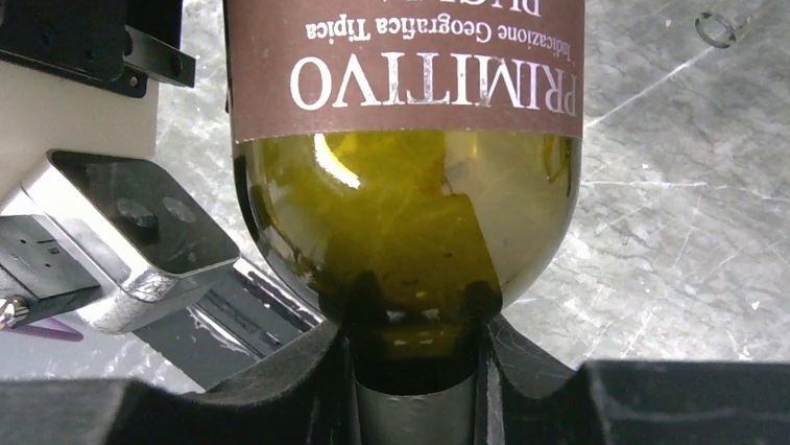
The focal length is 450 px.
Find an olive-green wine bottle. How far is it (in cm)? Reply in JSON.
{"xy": [410, 195], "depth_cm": 8.3}
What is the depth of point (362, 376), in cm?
10.9
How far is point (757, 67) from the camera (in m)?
0.332
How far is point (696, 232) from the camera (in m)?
0.343
